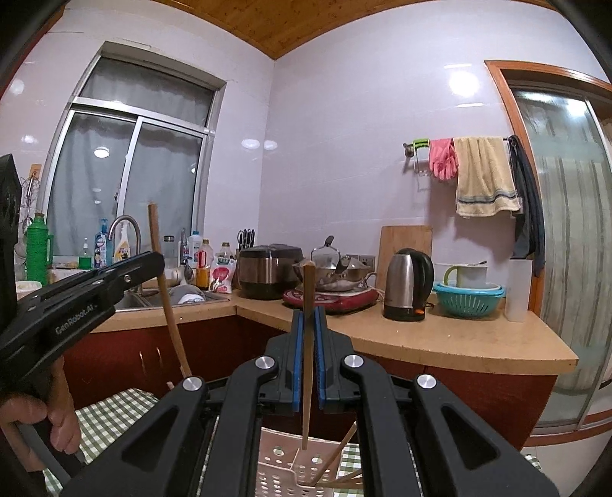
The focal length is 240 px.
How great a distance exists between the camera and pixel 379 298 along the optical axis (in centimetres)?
101.9

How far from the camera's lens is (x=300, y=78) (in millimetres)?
1521

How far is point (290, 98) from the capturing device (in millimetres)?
1584

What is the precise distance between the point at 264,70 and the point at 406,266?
7.112 feet

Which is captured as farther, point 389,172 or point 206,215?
point 206,215

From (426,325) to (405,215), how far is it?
1.965 feet

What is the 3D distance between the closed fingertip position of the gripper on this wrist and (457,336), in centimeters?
59.5

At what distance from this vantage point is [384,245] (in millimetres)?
1099

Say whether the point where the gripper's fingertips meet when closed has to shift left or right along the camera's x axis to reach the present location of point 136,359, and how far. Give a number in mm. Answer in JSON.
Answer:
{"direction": "left", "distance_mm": 568}

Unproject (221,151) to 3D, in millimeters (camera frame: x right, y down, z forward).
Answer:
(-613, -747, 1456)

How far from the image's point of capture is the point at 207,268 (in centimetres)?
119.6

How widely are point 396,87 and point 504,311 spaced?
1308 mm

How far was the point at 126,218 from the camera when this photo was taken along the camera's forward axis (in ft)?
2.764

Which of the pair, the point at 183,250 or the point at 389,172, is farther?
the point at 183,250

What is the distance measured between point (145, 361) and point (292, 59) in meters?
2.455

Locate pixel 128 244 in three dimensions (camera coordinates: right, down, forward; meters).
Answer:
(-1.011, -0.077, 1.033)

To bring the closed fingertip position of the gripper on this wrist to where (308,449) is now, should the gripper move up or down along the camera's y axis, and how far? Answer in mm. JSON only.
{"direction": "down", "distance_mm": 233}

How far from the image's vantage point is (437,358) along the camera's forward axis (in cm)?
43.9

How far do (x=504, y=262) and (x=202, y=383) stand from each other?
3.698ft

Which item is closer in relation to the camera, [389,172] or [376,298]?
[376,298]

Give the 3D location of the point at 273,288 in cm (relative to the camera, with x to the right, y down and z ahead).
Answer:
(-15.5, 13.5, 103.1)

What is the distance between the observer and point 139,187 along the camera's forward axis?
1.193 meters

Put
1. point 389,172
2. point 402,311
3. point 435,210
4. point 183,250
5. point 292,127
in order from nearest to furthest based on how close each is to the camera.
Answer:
point 402,311 → point 435,210 → point 389,172 → point 183,250 → point 292,127

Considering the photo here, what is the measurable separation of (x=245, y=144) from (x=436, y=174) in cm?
138.8

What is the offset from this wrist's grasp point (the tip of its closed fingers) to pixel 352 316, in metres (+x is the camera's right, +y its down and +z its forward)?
(0.155, 0.168, 0.663)

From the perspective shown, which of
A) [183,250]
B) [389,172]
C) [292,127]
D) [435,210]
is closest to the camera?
[435,210]

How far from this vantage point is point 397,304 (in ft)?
2.380
